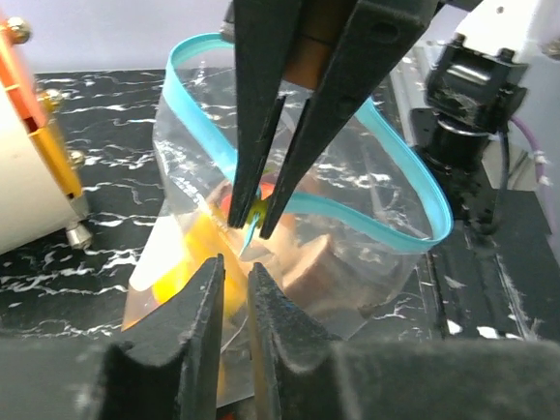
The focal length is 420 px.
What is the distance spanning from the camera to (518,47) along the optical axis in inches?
16.01

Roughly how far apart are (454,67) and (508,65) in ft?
0.154

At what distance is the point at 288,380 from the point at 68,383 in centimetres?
2.2

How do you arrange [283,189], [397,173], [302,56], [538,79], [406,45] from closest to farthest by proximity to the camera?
[406,45] → [302,56] → [283,189] → [397,173] → [538,79]

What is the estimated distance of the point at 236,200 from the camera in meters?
0.187

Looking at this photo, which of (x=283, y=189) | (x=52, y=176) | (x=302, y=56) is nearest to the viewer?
(x=302, y=56)

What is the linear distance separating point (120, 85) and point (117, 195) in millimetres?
259

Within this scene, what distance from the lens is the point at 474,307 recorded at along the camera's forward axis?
1.333 feet

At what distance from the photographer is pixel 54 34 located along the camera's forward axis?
0.716 meters

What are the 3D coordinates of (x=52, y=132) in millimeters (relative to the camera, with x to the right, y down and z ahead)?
(-196, -67, 344)

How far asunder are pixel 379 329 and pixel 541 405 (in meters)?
0.375

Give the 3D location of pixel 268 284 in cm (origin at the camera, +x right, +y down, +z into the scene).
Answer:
(-0.4, 2.2, 12.1)

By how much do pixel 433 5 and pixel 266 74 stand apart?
0.055 m

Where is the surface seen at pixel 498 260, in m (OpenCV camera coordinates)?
(0.218, 0.051, 0.439)

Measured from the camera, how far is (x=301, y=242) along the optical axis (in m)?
0.219

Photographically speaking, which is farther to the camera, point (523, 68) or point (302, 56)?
point (523, 68)

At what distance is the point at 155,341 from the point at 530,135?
1.939 feet

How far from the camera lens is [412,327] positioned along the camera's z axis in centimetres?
39.0

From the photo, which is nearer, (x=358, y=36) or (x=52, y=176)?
(x=358, y=36)

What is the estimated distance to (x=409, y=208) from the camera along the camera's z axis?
10.16 inches

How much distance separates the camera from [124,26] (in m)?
0.703

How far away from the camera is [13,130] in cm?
30.2
